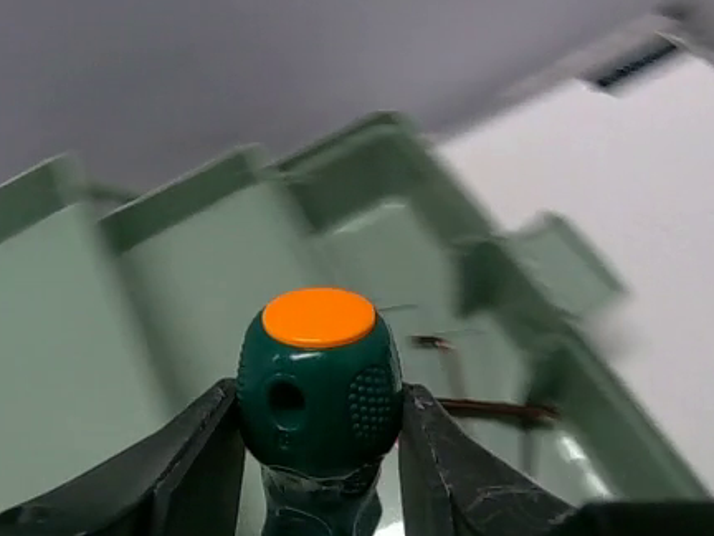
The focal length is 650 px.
**At which pixel can you see the stubby screwdriver, and how far away, in mm?**
318,399, 116 millimeters

**How far away from the viewer does the spot at pixel 273,401 sit?**
119 millimeters

**How far away from the viewer does the spot at pixel 215,210 sit?**
528 millimeters

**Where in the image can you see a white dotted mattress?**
No white dotted mattress in view

